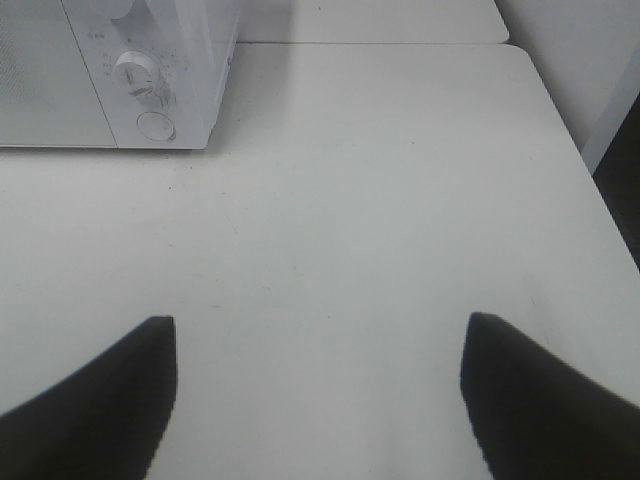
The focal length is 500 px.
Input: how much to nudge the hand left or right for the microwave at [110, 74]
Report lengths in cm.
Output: left: 18.2
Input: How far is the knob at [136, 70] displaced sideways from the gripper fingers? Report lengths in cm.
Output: left: 15.1
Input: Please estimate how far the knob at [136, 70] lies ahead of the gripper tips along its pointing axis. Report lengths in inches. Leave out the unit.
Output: 13.9
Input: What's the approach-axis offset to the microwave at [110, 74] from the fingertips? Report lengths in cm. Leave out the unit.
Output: 37.6
